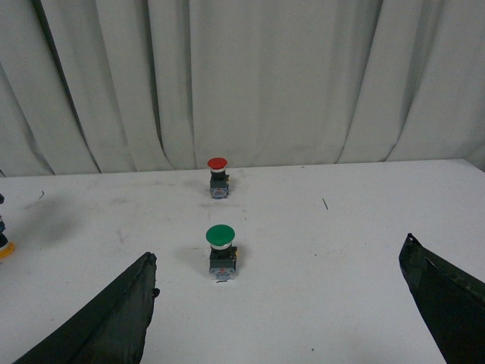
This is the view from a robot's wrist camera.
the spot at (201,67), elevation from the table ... 23 cm
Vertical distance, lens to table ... 33 cm
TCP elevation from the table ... 26 cm
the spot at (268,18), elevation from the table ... 31 cm
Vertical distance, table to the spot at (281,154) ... 3 cm
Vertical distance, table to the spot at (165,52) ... 26 cm
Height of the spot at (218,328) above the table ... 0 cm
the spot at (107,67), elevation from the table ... 24 cm
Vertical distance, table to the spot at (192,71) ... 23 cm
